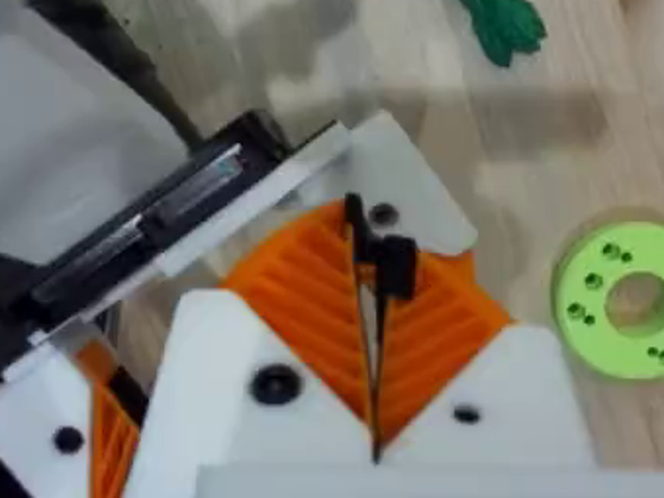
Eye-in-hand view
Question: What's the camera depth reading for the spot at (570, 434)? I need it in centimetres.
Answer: 14.2 centimeters.

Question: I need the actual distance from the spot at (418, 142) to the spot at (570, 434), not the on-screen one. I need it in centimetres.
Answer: 27.3 centimeters.

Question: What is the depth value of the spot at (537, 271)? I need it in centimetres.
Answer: 40.7 centimeters.

